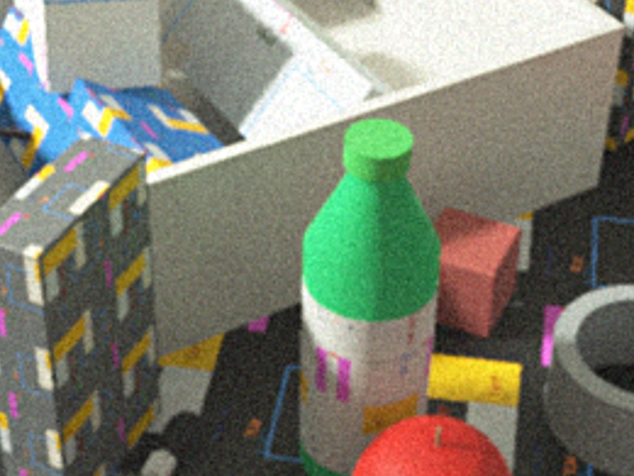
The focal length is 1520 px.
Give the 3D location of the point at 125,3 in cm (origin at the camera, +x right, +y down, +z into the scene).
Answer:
(-10.8, -13.3, 87.7)

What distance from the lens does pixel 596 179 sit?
0.979 meters

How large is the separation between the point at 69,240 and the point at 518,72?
321mm

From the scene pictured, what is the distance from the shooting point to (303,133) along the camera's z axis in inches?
31.97

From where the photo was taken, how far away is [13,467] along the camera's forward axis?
2.447 feet

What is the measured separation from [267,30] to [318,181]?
0.145 metres

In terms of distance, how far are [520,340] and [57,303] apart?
0.978 feet

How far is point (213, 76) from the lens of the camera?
960 millimetres

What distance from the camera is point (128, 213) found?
71.1cm

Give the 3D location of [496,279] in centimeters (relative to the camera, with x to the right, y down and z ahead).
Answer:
(9.9, 2.3, 84.2)

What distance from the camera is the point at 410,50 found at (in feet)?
3.610

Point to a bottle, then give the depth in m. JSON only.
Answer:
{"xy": [366, 306], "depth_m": 0.691}

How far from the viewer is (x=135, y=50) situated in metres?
0.891

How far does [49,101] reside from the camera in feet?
2.977
